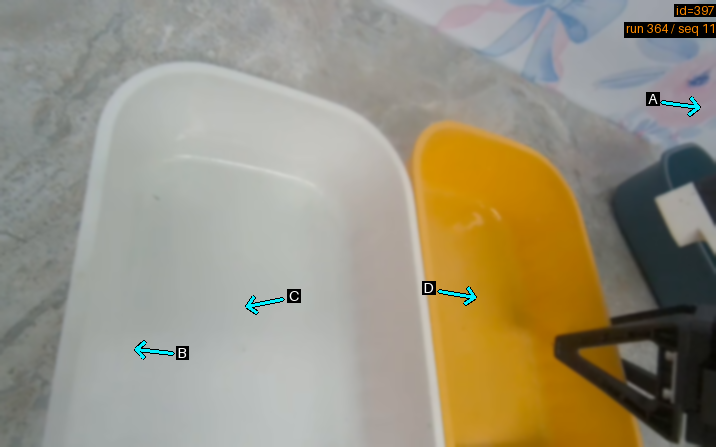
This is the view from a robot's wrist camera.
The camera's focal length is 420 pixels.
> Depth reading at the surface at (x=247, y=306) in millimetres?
243mm
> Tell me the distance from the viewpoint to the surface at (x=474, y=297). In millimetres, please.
337mm
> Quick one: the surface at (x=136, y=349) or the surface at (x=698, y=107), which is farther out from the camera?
The surface at (x=698, y=107)
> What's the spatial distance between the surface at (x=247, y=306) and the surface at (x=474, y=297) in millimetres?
182mm
